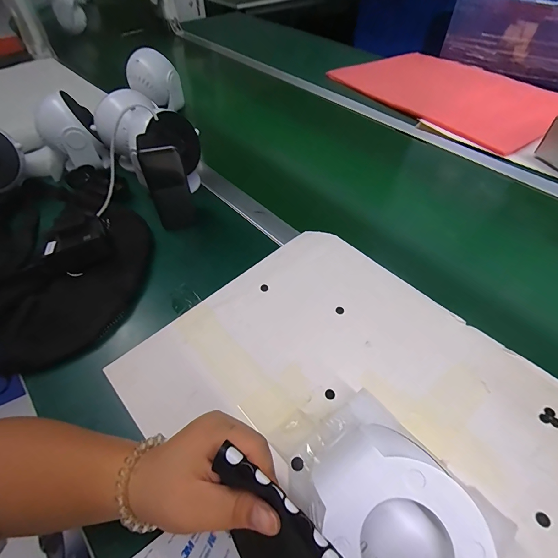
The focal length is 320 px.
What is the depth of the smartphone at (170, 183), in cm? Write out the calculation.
Edges: (156, 147), (182, 228)
Physical span across the line of sight ≈ 12.0 cm
Span in pixels = √((182 - 156)² + (228 - 147)²) = 85 px
Depth = focal length × physical span / span in pixels = 320 × 12.0 / 85 = 45.2 cm
